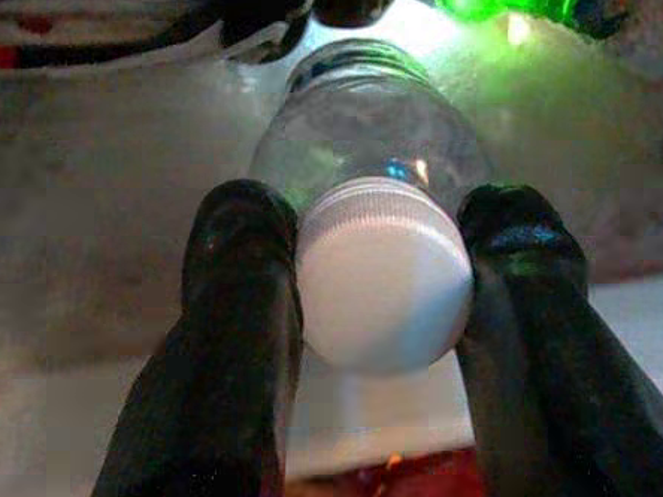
Input: Along the viewing direction, how far away is pixel column 393, row 311 (centimetres)? Tell me briefly.
Output: The depth is 8.4 centimetres.
Input: How far is pixel column 232, row 320 from where the picture was taken (centimetres)? Tell me briefly.
Output: The camera is 6.9 centimetres from pixel column 232, row 320.
Input: Say how far pixel column 400, row 290 is from pixel column 393, row 311. [centimetres] Tell me briefly.
Output: Straight line: 0.3 centimetres.
Input: Pixel column 400, row 290 is less than 4 centimetres from camera, true?
Output: no
